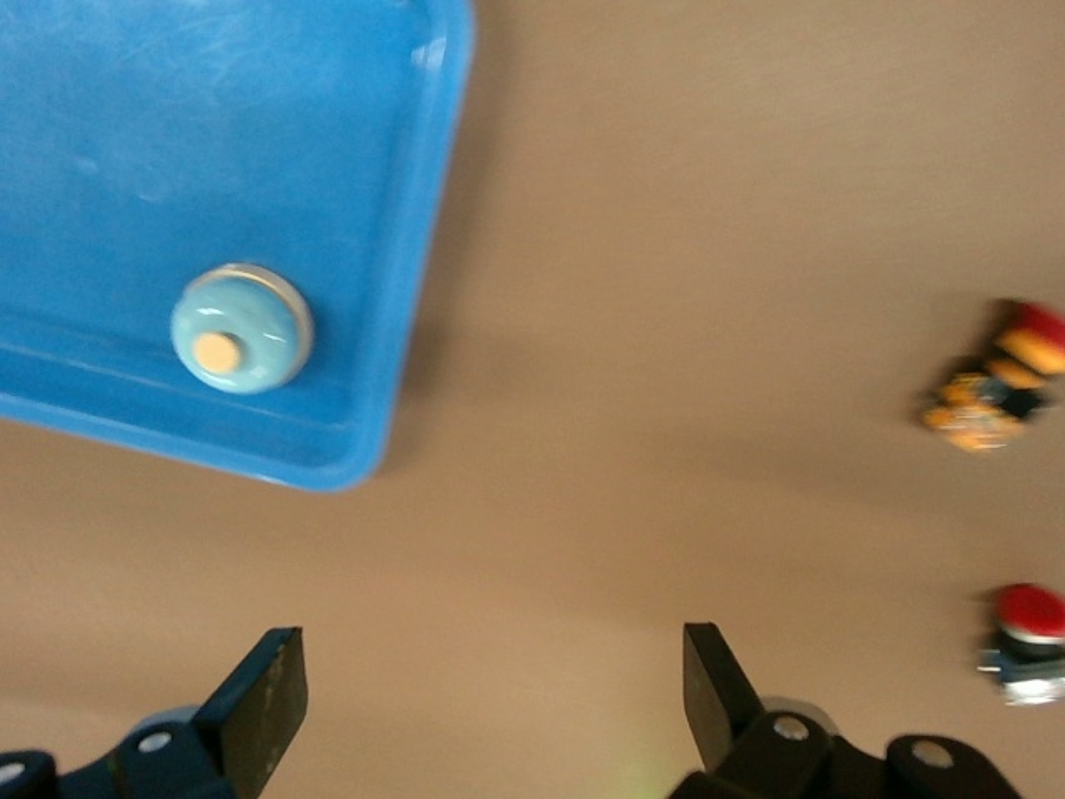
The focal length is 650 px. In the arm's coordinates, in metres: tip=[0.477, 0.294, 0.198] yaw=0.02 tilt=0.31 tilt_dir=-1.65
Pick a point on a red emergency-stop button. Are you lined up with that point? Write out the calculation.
Red emergency-stop button: pixel (1029, 608)
Spot straight below the gripper: (522, 359)
Error right in the picture: about 0.315 m
Error up in the picture: about -0.164 m
Picture right, in the arm's axes = (cos(yaw), sin(yaw)) = (cos(0.02), sin(0.02)) = (1.000, 0.020)
Picture up, in the arm's axes = (-sin(yaw), cos(yaw)) = (-0.020, 1.000)
Move = error right * picture right + error up * picture up = 0.315 * (1.000, 0.020) + (-0.164) * (-0.020, 1.000) = (0.318, -0.158) m
Goal = tip + move = (0.477, 0.294) + (0.318, -0.158) = (0.795, 0.136) m
Length of the move = sqrt(0.318^2 + (-0.158)^2) = 0.355 m
Lined up (within 0.02 m)? 0.355 >= 0.02, so no
